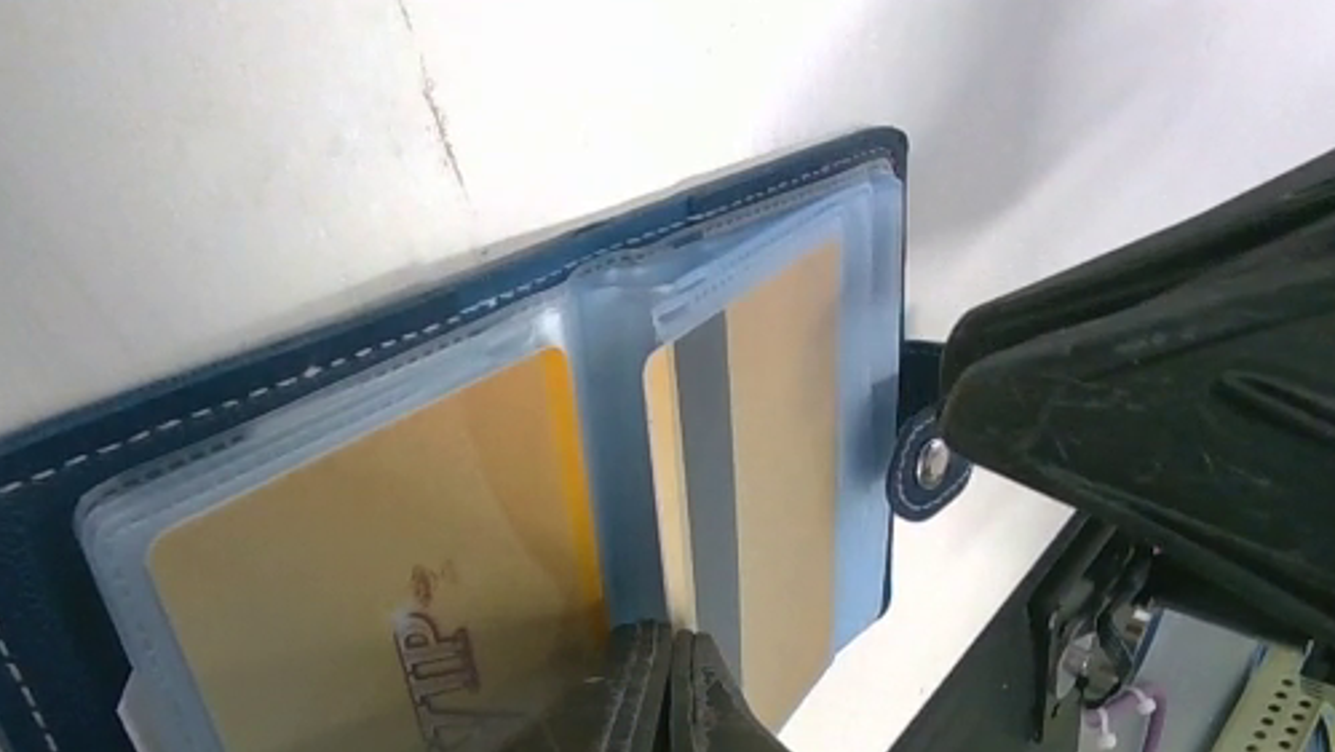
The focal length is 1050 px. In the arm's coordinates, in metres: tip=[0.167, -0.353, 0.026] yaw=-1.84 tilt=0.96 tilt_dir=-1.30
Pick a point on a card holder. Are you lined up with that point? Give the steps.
Card holder: at (33, 536)
Going straight down, the gripper lands at: (589, 601)
Gap right in the image ≈ -0.070 m
Gap up in the image ≈ 0.039 m
Image right, in the arm's axes = (cos(yaw), sin(yaw)) = (cos(-1.84), sin(-1.84)) = (-0.266, -0.964)
Image up, in the arm's axes = (-sin(yaw), cos(yaw)) = (0.964, -0.266)
Move = gap right · image right + gap up · image up = -0.070 · (-0.266, -0.964) + 0.039 · (0.964, -0.266) = (0.056, 0.057) m
Target = tip + move = (0.167, -0.353) + (0.056, 0.057) = (0.223, -0.296) m
Length of the move = √(0.056² + 0.057²) = 0.080 m
Lined up (within 0.02 m)? 0.080 ≥ 0.02, so no
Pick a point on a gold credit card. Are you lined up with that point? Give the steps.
Gold credit card: at (383, 608)
Going straight down, the gripper lands at: (589, 601)
Gap right in the image ≈ -0.040 m
Gap up in the image ≈ 0.020 m
Image right, in the arm's axes = (cos(yaw), sin(yaw)) = (cos(-1.84), sin(-1.84)) = (-0.266, -0.964)
Image up, in the arm's axes = (-sin(yaw), cos(yaw)) = (0.964, -0.266)
Move = gap right · image right + gap up · image up = -0.040 · (-0.266, -0.964) + 0.020 · (0.964, -0.266) = (0.030, 0.033) m
Target = tip + move = (0.167, -0.353) + (0.030, 0.033) = (0.197, -0.320) m
Length of the move = √(0.030² + 0.033²) = 0.045 m
Lined up (within 0.02 m)? 0.045 ≥ 0.02, so no
